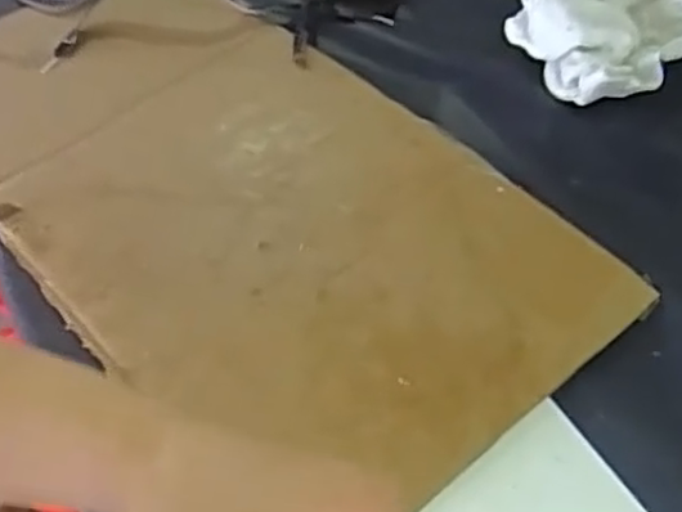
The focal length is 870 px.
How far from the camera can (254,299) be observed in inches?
22.99

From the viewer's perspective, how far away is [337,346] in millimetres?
551

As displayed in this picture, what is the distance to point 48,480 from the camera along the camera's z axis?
0.937ft

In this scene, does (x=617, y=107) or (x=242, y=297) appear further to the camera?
(x=617, y=107)

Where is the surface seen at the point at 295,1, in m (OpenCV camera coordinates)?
(-0.039, -0.232, 0.816)

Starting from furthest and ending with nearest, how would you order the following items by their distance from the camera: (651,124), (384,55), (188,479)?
(384,55)
(651,124)
(188,479)

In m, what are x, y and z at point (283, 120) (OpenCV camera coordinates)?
(-0.044, -0.107, 0.707)

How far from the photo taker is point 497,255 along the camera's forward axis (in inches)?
22.34

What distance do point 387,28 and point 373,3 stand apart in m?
0.036

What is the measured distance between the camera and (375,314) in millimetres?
561

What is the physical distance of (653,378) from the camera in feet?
1.682

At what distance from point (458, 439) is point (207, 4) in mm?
474

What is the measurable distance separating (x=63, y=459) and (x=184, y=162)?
0.428 metres

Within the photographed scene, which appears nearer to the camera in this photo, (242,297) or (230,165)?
(242,297)

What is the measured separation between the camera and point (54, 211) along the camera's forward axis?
0.662 metres

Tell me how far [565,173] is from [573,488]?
255 mm

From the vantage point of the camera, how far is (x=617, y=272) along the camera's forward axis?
54.1 centimetres

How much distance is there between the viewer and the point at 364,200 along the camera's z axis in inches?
24.50

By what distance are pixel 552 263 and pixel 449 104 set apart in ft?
0.675

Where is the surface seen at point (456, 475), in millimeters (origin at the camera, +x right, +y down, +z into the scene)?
(67, 127, 493)

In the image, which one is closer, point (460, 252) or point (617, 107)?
point (460, 252)

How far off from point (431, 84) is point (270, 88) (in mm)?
133

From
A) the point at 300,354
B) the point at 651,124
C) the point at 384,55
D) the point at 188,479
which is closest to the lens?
the point at 188,479
